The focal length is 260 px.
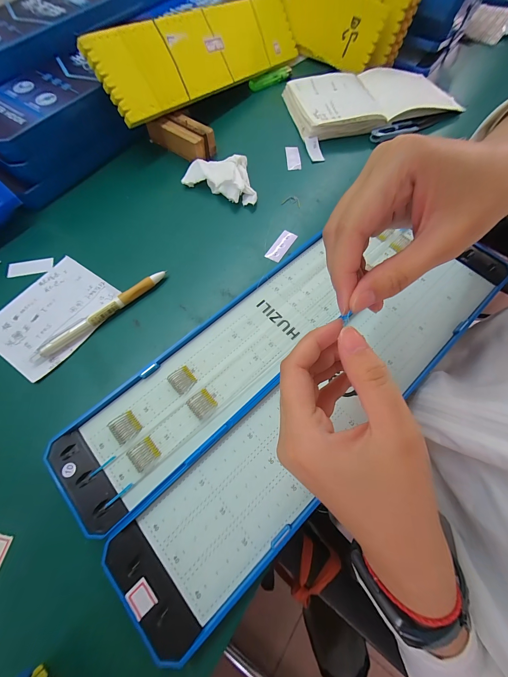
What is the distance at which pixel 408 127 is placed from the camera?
0.38 m

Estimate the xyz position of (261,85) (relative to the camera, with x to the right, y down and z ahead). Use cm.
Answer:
(1.2, -41.5, 42.2)

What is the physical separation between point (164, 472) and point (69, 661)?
123 mm

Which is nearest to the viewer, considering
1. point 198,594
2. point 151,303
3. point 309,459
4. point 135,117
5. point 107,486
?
point 309,459

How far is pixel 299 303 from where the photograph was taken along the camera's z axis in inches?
10.49

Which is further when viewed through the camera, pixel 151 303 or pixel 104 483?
pixel 151 303

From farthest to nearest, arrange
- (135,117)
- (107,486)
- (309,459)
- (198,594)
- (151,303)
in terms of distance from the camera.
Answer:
(135,117) > (151,303) > (107,486) > (198,594) > (309,459)

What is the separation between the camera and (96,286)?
27.6cm

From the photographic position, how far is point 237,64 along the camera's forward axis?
0.38m

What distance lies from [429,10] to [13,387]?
76.0 centimetres

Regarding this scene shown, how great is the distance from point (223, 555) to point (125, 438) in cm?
11.6

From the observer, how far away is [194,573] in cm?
17.9

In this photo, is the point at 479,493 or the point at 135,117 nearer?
the point at 479,493

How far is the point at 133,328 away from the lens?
0.26 meters

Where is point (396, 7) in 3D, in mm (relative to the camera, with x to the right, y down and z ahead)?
(210, -487, 379)

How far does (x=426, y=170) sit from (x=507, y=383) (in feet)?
0.66

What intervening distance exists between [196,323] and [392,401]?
19.3 cm

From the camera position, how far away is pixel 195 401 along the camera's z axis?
0.734 feet

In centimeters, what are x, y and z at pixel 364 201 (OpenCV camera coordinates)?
(5.6, -6.9, 12.9)

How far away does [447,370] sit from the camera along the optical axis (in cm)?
27.5

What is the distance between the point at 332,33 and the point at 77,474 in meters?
0.72

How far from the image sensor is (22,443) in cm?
21.6

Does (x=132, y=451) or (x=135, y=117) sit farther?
(x=135, y=117)
